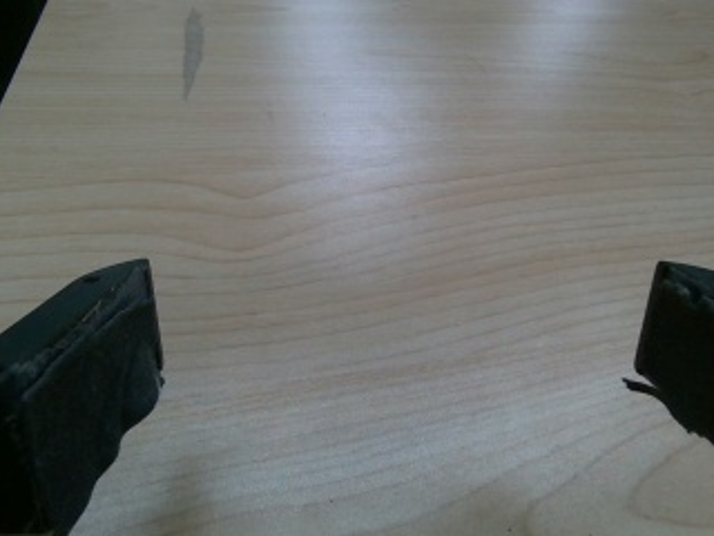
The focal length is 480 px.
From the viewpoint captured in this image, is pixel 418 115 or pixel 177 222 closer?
pixel 177 222

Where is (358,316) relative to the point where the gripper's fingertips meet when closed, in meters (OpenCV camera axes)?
(-0.008, 0.007, 0.023)

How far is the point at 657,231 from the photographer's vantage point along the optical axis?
7.05 inches

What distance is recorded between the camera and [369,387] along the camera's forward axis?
0.122m

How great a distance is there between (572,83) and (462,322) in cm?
17.8

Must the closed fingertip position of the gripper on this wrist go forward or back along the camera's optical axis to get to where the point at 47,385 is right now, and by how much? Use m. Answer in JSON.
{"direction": "back", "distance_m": 0.057}

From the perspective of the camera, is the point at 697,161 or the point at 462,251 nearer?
the point at 462,251

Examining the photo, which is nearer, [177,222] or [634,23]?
[177,222]

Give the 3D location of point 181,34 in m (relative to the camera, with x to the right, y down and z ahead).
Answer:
(-0.086, -0.115, 0.234)

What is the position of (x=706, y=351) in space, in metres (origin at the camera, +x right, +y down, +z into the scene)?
(0.053, 0.013, 0.074)

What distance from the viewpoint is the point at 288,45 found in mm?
240

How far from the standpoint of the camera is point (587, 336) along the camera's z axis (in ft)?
0.466

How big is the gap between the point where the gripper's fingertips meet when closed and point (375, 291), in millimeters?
30

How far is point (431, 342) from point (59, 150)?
0.469ft

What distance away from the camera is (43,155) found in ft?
0.536

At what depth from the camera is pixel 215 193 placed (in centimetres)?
16.2

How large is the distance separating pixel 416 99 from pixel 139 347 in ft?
0.591

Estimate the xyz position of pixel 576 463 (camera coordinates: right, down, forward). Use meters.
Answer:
(0.052, 0.047, 0.116)

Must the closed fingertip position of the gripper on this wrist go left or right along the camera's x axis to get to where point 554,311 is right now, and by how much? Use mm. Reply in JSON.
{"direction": "right", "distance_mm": 51}

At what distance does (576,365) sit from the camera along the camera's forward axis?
0.135 metres

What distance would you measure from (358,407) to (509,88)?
7.41 inches

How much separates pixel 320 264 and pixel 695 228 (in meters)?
0.143

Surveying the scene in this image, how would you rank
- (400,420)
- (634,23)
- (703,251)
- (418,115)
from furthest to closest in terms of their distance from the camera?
(634,23), (418,115), (703,251), (400,420)

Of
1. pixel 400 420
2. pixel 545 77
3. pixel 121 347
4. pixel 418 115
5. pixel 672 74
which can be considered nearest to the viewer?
pixel 121 347

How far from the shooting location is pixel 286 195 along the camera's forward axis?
165 mm

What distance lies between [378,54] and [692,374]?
0.214m

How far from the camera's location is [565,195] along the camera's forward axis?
186 mm
